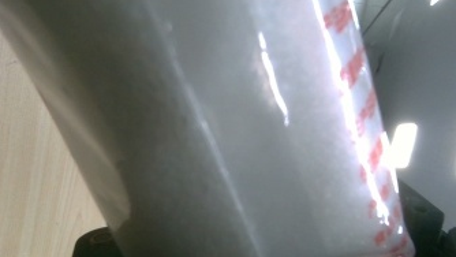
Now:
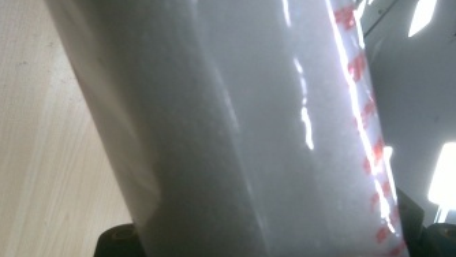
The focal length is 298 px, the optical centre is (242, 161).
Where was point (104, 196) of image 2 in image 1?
hidden
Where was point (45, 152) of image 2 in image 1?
[49, 152]
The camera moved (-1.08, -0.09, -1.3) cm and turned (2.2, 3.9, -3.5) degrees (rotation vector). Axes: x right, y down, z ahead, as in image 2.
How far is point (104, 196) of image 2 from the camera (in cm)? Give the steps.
Same point in image 1: hidden, so can't triangulate
Depth by eye ≈ 35.9 cm
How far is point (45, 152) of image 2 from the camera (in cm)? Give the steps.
Same point in image 1: (49, 152)
Lens distortion: small
With the camera's turn undone = (49, 152) rotated by (-2.2, -3.9, 3.5) degrees = (20, 150)
Disparity in x = 20 - 45 = -25 px
Pixels from centre = 20 - 242 = -222 px
Depth = (focal length × move right - pixels from centre × move ahead) / disparity = (298 × (-1.08) - (-222) × (-1.3)) / (-25) = (-321.84 - 288.6) / (-25) = -610.44 / (-25) = 24.4 cm
